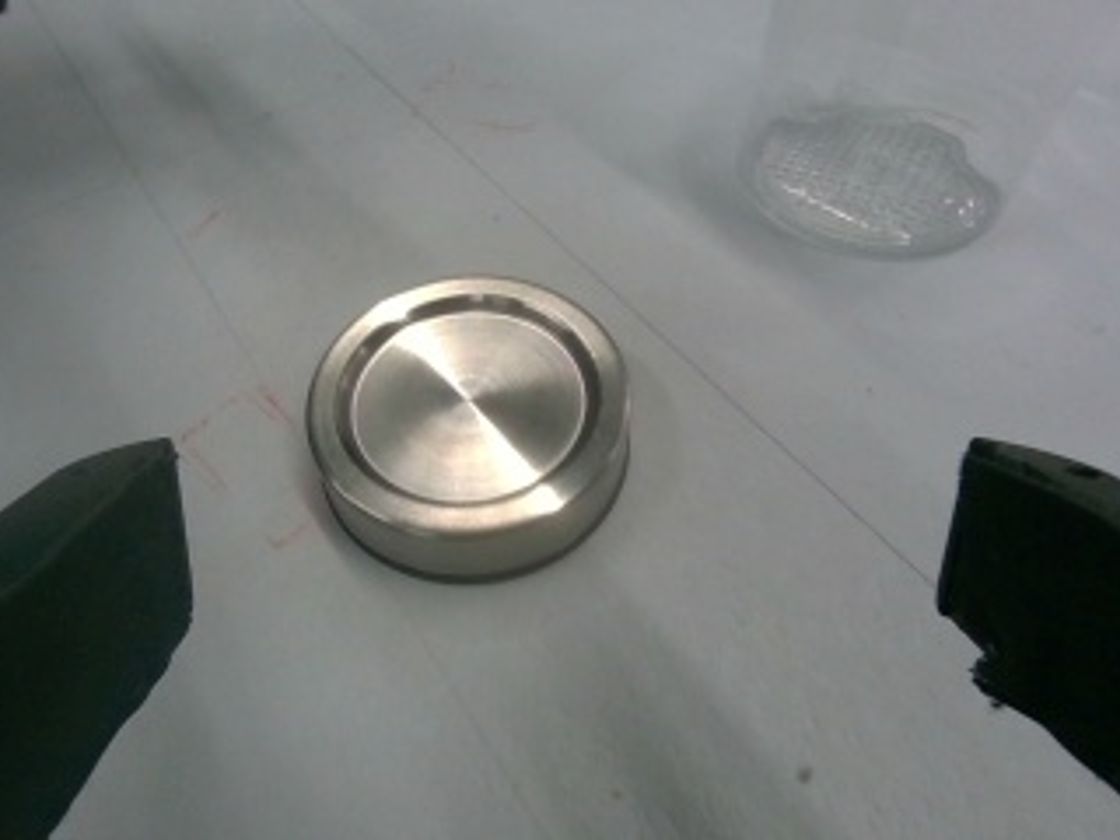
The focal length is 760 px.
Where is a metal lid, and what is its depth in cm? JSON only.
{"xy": [470, 383], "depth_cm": 17.1}
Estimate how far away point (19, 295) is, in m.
0.222
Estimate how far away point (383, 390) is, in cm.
17.1
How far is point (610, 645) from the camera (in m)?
0.152
